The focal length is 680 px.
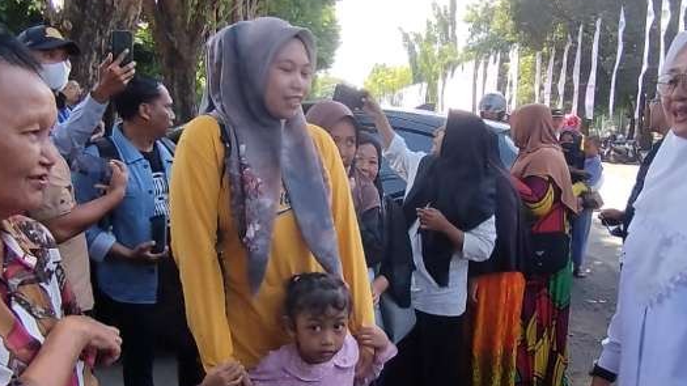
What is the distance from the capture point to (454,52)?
47.8 metres

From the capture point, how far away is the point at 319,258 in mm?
2073

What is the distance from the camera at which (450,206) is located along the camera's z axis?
350 centimetres

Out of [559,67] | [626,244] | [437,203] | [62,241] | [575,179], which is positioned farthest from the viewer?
[559,67]

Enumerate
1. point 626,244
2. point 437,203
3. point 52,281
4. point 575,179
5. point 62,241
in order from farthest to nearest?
1. point 575,179
2. point 437,203
3. point 62,241
4. point 626,244
5. point 52,281

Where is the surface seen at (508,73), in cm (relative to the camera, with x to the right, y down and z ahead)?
(1025, -726, 4214)

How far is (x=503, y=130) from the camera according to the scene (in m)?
5.50

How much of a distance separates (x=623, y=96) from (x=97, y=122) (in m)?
36.6

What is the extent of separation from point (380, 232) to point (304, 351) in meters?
1.34

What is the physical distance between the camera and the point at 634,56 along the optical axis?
111ft

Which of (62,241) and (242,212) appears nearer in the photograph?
(242,212)

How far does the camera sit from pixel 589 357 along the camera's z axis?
193 inches

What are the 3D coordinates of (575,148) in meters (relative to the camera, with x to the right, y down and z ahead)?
(2.49, -0.47, 7.20)

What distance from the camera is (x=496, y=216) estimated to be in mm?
3584

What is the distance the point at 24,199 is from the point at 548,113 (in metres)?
3.23

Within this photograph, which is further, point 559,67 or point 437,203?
point 559,67

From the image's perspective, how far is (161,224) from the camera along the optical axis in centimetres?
326

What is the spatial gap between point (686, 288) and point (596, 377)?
0.59m

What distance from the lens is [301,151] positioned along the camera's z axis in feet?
6.81

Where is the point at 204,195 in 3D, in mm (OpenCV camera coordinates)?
(-391, 13, 1958)

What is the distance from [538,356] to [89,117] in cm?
274

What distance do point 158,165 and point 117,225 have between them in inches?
13.9

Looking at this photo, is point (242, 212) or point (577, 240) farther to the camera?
point (577, 240)
